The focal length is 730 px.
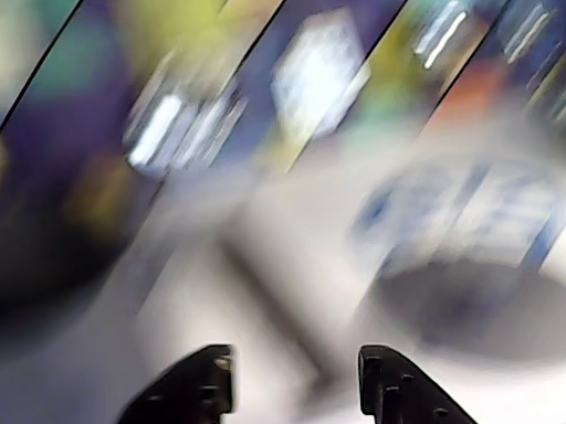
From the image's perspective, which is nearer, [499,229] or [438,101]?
[499,229]

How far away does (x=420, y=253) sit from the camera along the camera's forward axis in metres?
0.31

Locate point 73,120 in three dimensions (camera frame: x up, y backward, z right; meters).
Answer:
(0.046, -0.361, -0.105)

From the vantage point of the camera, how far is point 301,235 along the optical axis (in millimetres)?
333

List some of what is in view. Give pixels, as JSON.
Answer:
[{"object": "lid", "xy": [490, 314]}]

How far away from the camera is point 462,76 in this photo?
17.35 inches

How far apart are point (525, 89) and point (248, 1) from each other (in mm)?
193

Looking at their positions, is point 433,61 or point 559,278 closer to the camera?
point 559,278

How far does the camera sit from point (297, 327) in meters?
0.28

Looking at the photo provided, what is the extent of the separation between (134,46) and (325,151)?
0.12 meters

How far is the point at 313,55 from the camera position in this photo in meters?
0.40

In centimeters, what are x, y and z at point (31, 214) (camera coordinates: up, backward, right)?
(-0.1, -37.6, -13.2)

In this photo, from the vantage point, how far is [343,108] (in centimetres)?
42.1

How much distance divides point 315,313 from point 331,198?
9.0cm

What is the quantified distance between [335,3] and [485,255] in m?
0.17

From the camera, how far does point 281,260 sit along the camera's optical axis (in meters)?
0.32

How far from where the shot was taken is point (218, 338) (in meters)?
0.28
